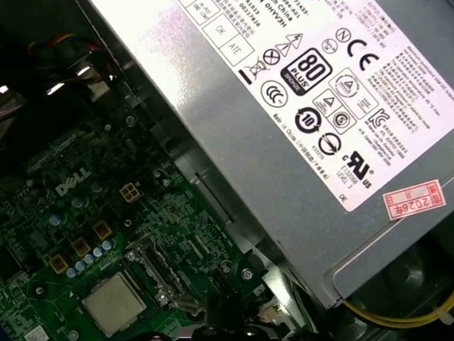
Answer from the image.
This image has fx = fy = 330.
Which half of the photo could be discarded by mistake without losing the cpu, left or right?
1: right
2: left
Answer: 1
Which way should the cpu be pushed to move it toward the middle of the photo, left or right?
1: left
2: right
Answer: 2
